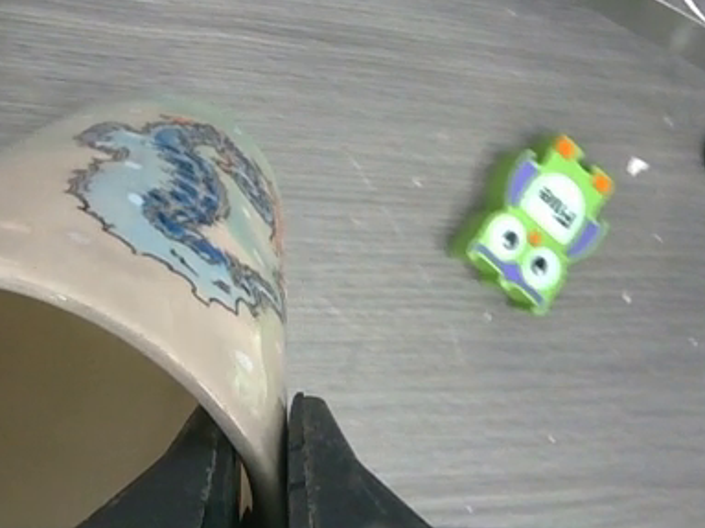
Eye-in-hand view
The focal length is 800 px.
**Question:** Of point <56, 350> and point <370, 45>, which one is farther from the camera?
**Answer:** point <370, 45>

**Question:** Tell me the distance from the viewpoint to point <326, 322>. Answer in centimeters. Roughly is fine.
**Answer:** 34 cm

**Question:** What's the range from the camera to point <505, 98>? Answer in centimeters. Roughly is fine.
**Answer:** 37 cm

**Question:** does the camera sit more than 30 cm from point <192, 129>
(Y/N)
**Answer:** N

**Question:** Estimate the camera's range to point <702, 425>. Answer in centimeters. Roughly is fine.
**Answer:** 43 cm

